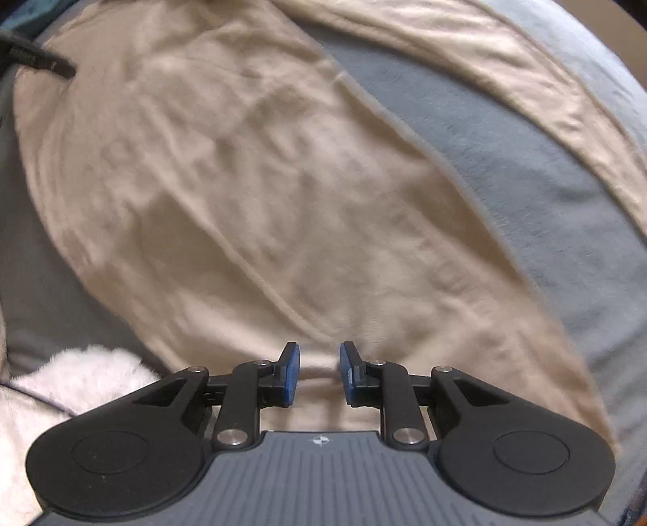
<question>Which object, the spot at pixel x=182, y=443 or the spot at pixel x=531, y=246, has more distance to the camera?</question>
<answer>the spot at pixel x=531, y=246</answer>
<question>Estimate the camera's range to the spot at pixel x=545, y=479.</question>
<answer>around 0.037 metres</answer>
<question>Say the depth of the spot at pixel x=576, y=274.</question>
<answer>around 0.196 metres</answer>
